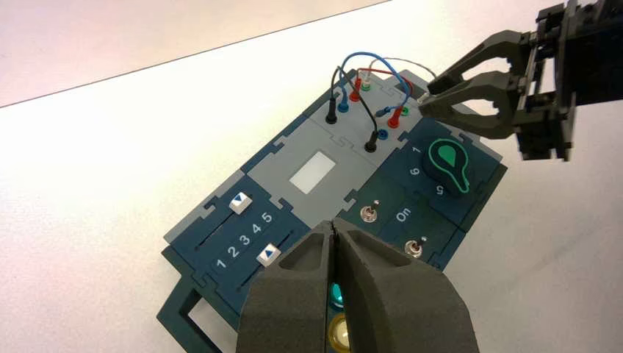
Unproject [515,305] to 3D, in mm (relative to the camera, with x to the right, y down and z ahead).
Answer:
(239, 148, 367)

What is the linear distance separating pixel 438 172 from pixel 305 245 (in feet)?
0.836

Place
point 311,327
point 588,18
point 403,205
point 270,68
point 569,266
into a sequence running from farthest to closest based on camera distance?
point 270,68
point 569,266
point 403,205
point 588,18
point 311,327

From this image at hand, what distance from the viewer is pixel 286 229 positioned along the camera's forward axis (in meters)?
0.305

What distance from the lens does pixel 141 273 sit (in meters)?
0.363

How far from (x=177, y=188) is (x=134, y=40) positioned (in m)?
0.292

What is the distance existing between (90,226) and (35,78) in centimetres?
27.8

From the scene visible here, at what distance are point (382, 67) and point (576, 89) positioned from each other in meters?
0.330

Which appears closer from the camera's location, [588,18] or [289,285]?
[289,285]

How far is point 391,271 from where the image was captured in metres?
0.085

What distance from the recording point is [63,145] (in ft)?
1.416

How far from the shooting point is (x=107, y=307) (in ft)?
1.136

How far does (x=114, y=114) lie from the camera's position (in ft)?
1.502

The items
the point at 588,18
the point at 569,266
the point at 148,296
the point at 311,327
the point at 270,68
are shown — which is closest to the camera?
the point at 311,327

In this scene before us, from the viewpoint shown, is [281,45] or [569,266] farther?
[281,45]

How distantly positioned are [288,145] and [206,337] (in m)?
0.199

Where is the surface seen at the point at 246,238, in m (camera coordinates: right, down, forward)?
(-0.060, 0.057, 0.299)

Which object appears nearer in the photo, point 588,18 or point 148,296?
point 588,18

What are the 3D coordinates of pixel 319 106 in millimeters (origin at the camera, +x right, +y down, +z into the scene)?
(10, -85, 374)

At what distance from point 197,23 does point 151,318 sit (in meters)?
0.466

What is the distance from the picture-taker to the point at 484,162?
1.141 ft

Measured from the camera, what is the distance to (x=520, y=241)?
40.2 cm

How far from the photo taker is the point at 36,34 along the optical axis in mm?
520
